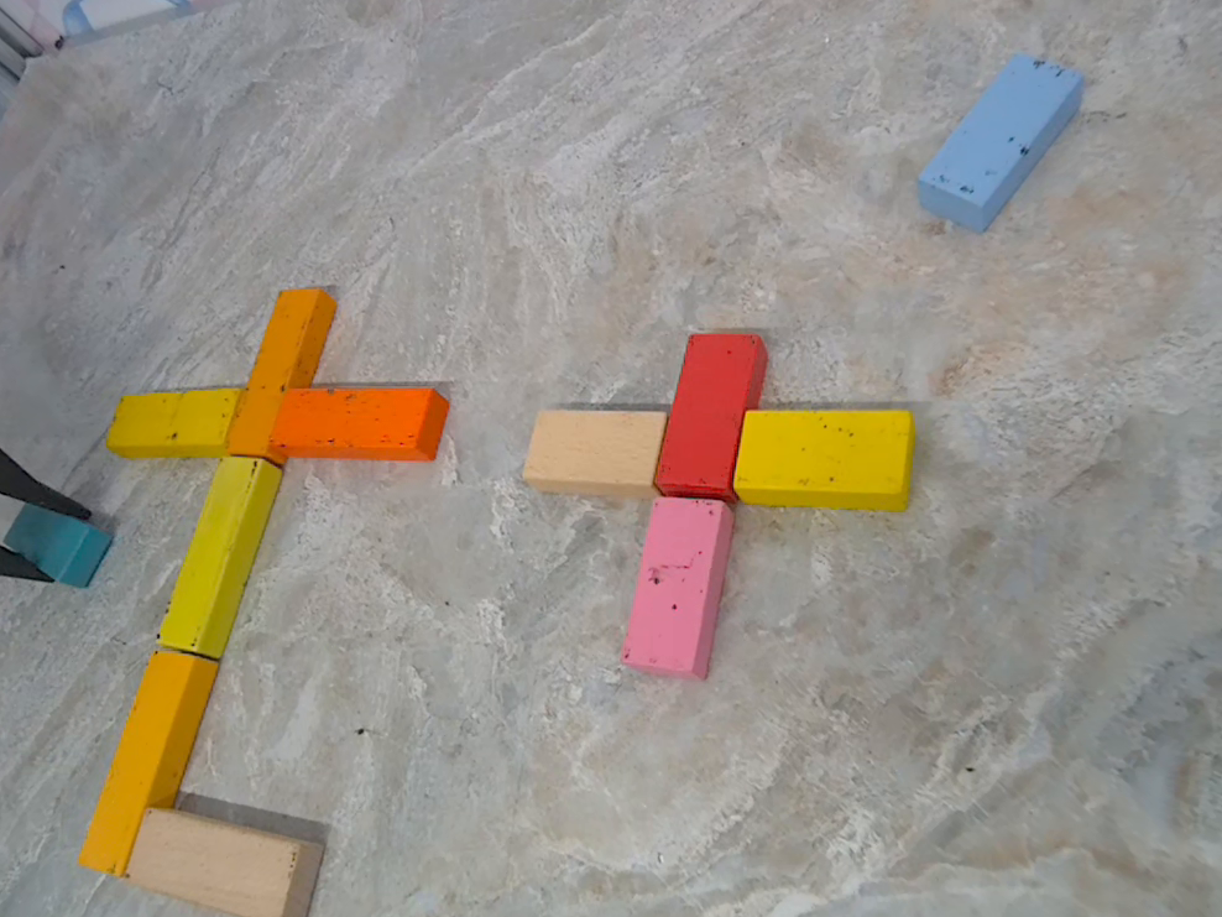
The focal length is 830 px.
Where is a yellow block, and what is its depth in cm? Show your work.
Position in the image: (835, 460)
Edges: (737, 455), (910, 461)
Size in pixels = √((910 - 737)² + (461 - 455)²) = 173 px
Real size ≈ 6.2 cm
Depth = focal length × real size / size in pixels = 830 × 6.2 / 173 = 29.7 cm
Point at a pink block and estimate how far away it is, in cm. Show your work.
Position in the image: (670, 636)
Edges: (663, 673), (694, 499)
Size in pixels = √((694 - 663)² + (673 - 499)²) = 177 px
Real size ≈ 6.1 cm
Depth = focal length × real size / size in pixels = 830 × 6.1 / 177 = 28.6 cm
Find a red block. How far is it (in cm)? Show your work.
Position in the image: (720, 389)
Edges: (691, 496), (733, 334)
Size in pixels = √((733 - 691)² + (496 - 334)²) = 167 px
Real size ≈ 6.4 cm
Depth = focal length × real size / size in pixels = 830 × 6.4 / 167 = 31.8 cm
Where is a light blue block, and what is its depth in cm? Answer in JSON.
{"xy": [1017, 120], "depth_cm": 31.3}
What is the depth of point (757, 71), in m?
0.387
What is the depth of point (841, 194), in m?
0.349
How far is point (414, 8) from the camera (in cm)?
49.5
